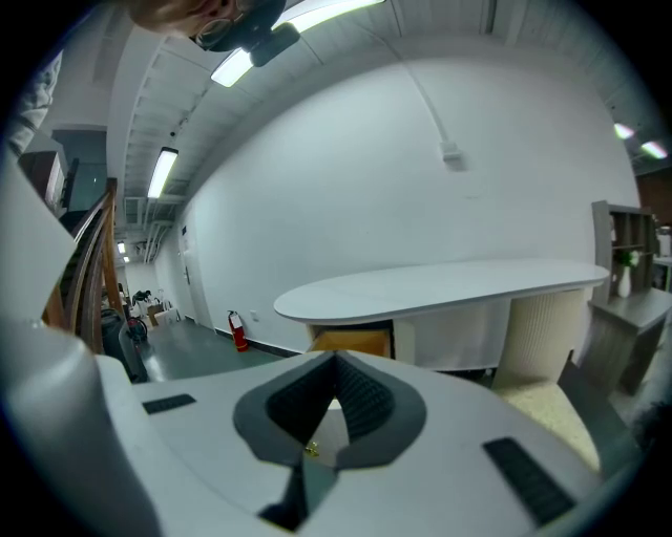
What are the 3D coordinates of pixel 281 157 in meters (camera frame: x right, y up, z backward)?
(-0.423, 0.869, -1.044)

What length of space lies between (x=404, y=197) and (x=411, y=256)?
0.317 meters

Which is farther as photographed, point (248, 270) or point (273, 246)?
point (248, 270)

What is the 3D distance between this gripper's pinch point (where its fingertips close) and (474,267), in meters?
0.671

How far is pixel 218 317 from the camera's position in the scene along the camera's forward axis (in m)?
1.838

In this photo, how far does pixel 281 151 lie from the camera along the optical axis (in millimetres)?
1036

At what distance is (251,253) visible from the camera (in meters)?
1.311

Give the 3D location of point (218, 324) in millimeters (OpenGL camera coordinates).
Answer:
(-1671, -784, -1885)

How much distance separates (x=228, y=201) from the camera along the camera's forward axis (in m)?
1.394

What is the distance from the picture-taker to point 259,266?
1.287 meters

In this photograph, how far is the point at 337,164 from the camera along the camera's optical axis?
88.2cm

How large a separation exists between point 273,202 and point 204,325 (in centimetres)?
261.0

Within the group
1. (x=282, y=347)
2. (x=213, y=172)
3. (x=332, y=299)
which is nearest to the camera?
(x=332, y=299)

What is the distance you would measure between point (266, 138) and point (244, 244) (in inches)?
38.72

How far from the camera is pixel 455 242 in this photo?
2.265 ft

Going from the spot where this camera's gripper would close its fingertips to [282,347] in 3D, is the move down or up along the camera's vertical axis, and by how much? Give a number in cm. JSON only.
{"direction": "down", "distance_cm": 66.8}

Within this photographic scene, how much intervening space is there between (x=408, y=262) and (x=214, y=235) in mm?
2022

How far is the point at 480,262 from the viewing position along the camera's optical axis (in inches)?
22.65

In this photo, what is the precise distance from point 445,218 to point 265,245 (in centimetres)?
125.8

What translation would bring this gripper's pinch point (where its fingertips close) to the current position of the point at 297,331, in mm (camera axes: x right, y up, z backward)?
(-307, -453, -1109)

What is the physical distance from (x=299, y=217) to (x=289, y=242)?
0.199 metres

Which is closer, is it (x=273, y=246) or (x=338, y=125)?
(x=338, y=125)

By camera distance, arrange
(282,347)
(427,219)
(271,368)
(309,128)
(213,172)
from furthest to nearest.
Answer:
1. (213,172)
2. (282,347)
3. (309,128)
4. (427,219)
5. (271,368)

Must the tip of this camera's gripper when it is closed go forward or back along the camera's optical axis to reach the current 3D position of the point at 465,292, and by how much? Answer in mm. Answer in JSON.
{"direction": "forward", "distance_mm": 192}

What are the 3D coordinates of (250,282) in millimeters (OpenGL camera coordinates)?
(-807, -123, -1378)

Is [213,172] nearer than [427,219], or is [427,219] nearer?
[427,219]

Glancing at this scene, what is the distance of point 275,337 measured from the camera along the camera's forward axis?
1.350 meters
